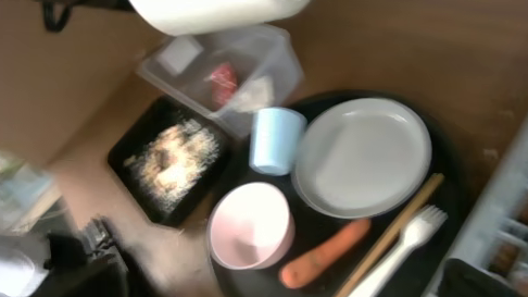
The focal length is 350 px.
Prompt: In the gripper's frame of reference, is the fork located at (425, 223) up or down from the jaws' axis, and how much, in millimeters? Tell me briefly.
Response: You'd move 179 millimeters down.

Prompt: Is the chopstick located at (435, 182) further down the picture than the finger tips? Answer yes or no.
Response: No.

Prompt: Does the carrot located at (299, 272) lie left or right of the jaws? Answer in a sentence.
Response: Measured against the claw, the carrot located at (299, 272) lies right.

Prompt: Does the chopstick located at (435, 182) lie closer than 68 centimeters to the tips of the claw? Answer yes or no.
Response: yes

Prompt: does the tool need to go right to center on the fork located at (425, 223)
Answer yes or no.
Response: yes

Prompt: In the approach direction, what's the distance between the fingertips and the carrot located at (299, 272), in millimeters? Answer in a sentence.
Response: The forward distance from the fingertips along the tool axis to the carrot located at (299, 272) is 250 millimeters.

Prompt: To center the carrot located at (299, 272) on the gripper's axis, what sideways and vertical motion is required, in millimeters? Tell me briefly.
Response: The gripper should go 23 millimeters right and 244 millimeters down.

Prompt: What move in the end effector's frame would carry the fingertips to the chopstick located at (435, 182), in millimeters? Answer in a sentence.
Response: The gripper should go 190 millimeters right, 149 millimeters down and 302 millimeters forward.

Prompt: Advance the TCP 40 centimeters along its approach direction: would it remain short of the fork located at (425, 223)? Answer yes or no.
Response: no

